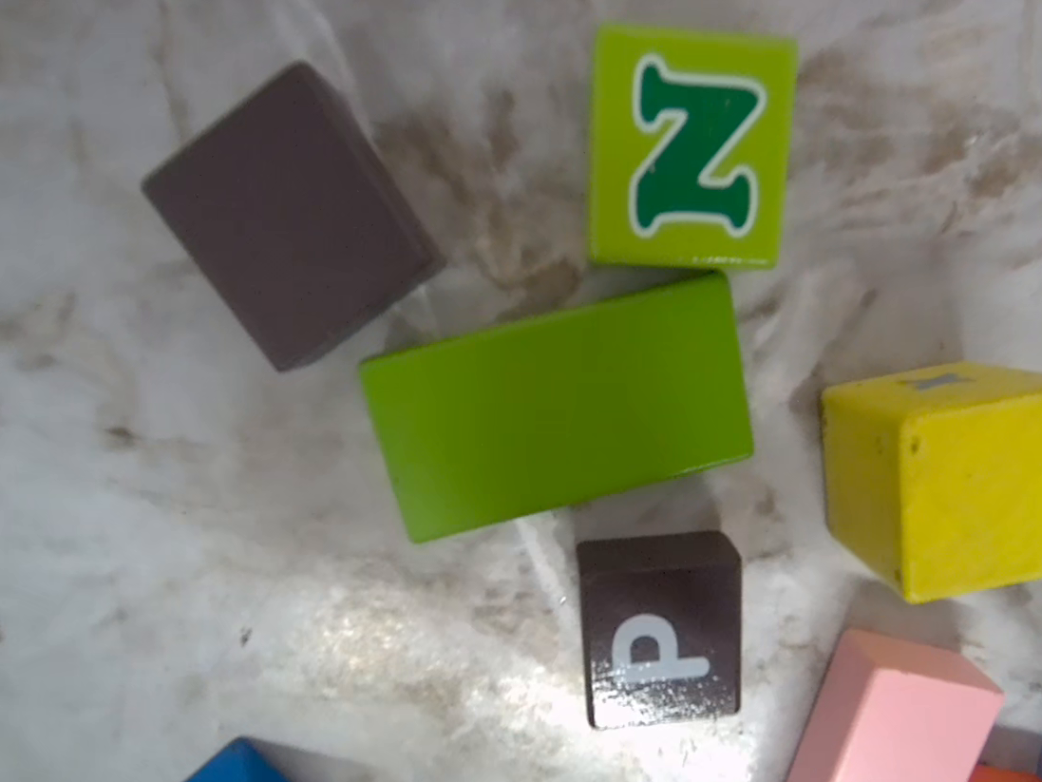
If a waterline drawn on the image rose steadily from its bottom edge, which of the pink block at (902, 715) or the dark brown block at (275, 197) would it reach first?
the pink block
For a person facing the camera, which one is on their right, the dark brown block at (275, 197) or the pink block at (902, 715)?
the dark brown block
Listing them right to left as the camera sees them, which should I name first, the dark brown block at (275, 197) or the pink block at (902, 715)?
the pink block
